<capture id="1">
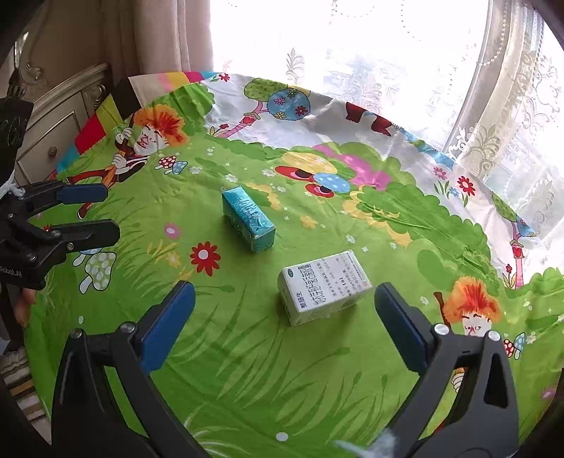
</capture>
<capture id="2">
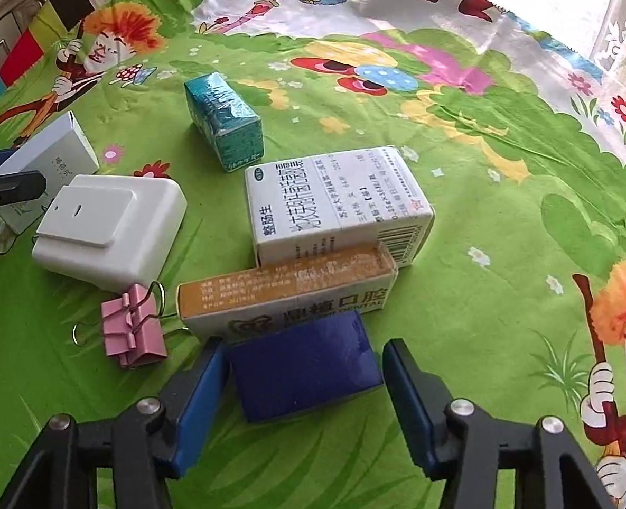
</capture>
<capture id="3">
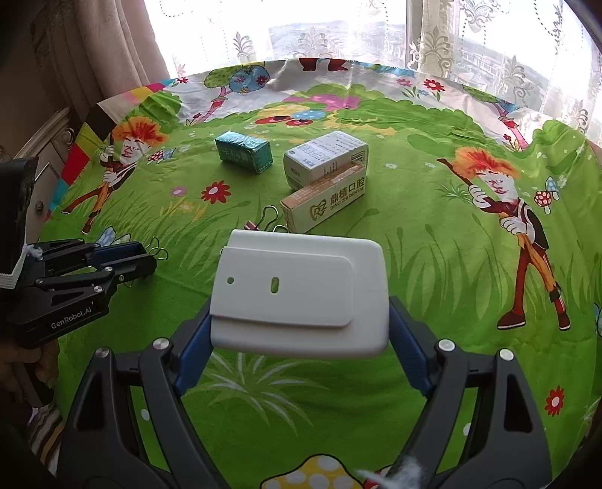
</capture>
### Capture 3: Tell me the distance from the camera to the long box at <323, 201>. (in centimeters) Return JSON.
{"estimate_cm": 17.9}

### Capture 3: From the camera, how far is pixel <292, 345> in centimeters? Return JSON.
{"estimate_cm": 9.0}

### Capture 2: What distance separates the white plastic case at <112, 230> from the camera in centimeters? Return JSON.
{"estimate_cm": 13.3}

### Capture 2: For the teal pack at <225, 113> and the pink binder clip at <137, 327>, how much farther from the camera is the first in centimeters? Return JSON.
{"estimate_cm": 4.7}

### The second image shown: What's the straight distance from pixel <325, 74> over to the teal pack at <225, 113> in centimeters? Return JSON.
{"estimate_cm": 12.2}

